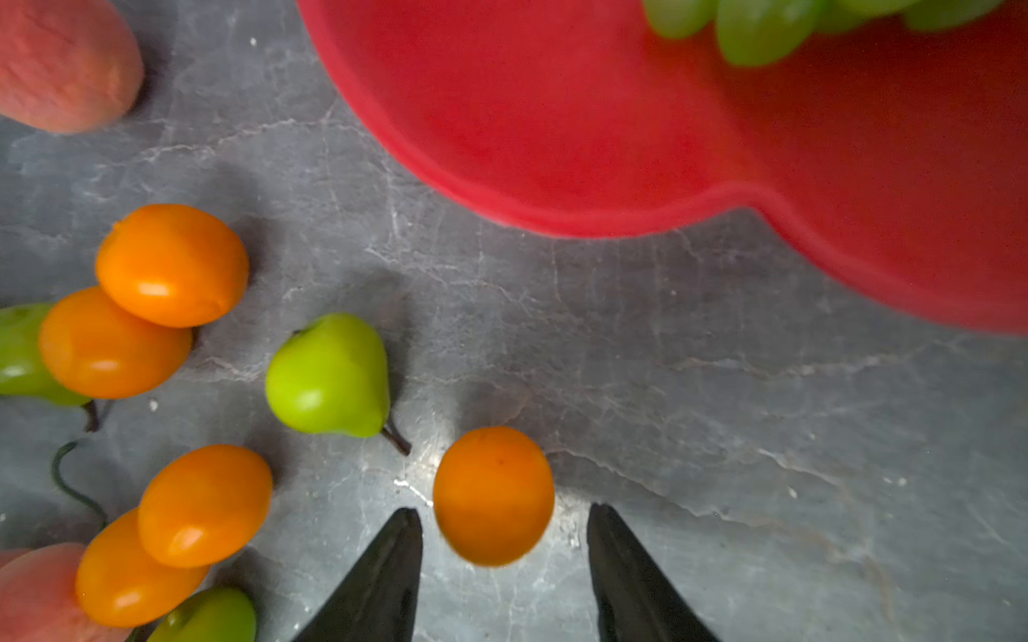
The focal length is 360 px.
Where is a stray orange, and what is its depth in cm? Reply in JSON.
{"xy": [494, 478], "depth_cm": 8.9}
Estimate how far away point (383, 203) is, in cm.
11.1
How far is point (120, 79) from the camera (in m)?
0.103
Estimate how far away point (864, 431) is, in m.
0.101
